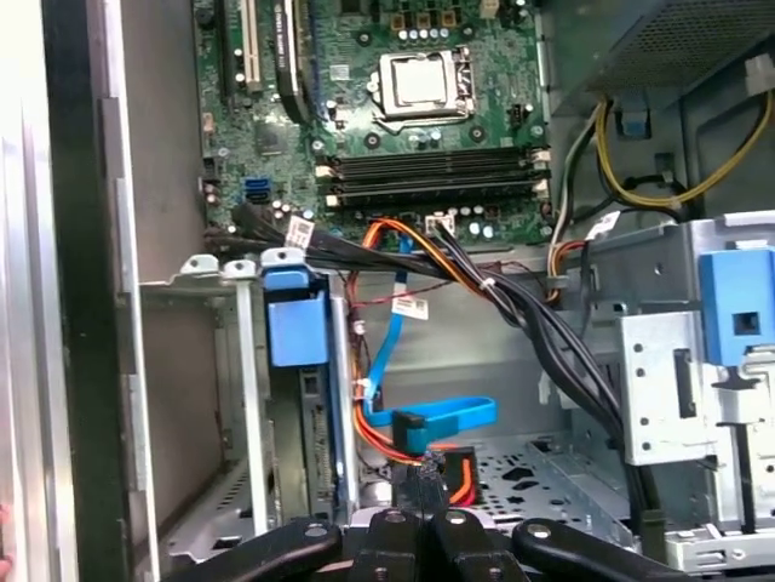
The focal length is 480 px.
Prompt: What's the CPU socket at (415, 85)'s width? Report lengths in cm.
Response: 4.7 cm.

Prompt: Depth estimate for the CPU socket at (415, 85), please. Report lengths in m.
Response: 0.336 m.

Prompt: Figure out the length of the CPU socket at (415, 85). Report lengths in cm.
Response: 7.1 cm.

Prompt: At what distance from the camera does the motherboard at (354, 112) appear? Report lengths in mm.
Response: 339 mm.

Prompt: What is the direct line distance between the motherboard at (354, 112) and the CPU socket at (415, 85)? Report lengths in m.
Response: 0.047 m.

